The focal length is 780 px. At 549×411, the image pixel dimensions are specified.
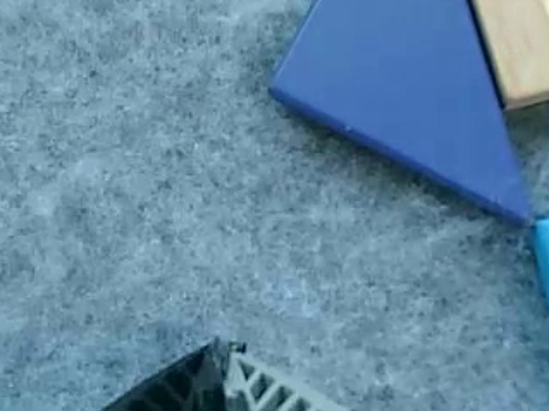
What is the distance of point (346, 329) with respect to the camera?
12.9cm

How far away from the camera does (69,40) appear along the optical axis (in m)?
0.143

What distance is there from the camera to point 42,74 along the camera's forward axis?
5.64 inches

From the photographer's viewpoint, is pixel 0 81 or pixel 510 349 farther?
pixel 0 81

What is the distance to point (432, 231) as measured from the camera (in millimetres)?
128

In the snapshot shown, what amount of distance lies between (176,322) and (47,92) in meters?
0.048

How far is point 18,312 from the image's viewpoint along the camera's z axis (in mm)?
139

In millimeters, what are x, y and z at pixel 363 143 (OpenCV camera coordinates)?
(14, -10, 124)

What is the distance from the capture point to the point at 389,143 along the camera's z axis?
0.401 feet

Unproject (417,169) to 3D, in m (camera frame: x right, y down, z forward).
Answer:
(0.022, -0.006, 0.122)

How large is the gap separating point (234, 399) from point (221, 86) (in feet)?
0.181

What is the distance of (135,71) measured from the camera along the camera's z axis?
14.0 centimetres

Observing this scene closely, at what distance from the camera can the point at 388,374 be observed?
127 millimetres
